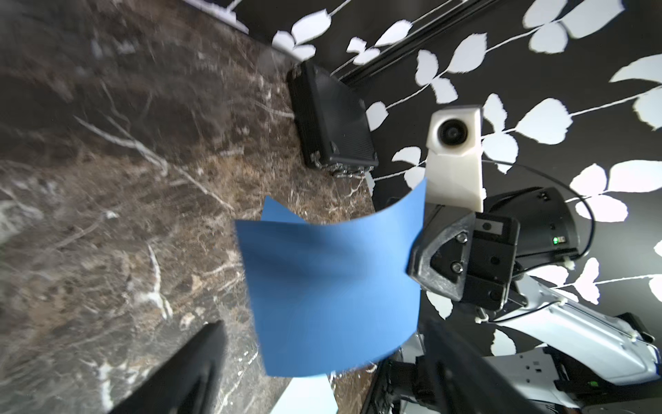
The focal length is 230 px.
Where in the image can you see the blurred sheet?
[329,286]

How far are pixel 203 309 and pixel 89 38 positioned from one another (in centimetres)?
28.3

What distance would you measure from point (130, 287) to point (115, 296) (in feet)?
0.037

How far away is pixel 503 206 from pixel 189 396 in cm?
25.9

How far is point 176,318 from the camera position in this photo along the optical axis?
23.7 cm

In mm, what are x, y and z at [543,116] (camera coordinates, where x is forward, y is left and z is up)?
(584, -553, 200)

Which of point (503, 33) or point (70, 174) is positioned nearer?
point (70, 174)

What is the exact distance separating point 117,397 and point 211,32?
1.411 feet

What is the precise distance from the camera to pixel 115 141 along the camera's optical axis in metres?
0.227

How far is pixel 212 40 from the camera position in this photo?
0.356m

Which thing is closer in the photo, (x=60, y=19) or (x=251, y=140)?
(x=60, y=19)

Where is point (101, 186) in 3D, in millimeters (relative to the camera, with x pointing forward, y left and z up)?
(211, 204, 12)

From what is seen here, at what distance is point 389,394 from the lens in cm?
52.0

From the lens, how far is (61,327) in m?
0.174

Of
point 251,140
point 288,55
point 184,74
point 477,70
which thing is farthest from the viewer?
point 477,70

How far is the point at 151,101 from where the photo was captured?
26.2 cm

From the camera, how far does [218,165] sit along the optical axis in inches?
12.50

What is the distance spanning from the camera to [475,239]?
0.576 ft
